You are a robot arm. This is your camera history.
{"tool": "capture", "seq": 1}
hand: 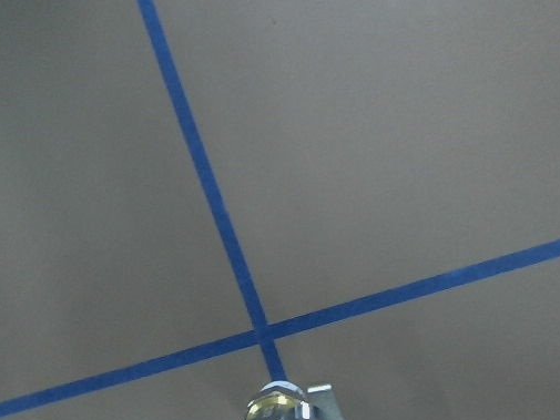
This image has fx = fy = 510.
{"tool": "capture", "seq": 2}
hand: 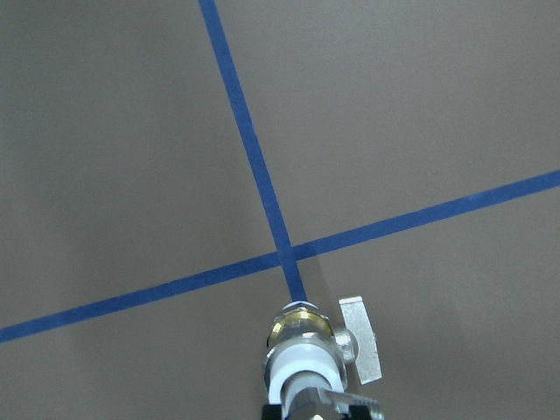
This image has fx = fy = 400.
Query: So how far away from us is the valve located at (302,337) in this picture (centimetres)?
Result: 20.4 cm
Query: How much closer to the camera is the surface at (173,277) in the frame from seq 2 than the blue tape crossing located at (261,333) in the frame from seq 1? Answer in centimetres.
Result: 5.3 cm
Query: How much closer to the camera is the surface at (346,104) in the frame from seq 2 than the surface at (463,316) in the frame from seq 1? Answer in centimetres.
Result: 5.3 cm
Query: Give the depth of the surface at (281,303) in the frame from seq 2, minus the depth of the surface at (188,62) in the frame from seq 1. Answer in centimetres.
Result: -5.5 cm
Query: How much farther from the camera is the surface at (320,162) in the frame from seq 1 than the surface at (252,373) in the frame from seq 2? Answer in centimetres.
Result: 4.6 cm
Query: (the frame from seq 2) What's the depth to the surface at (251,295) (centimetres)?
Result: 27.4 cm
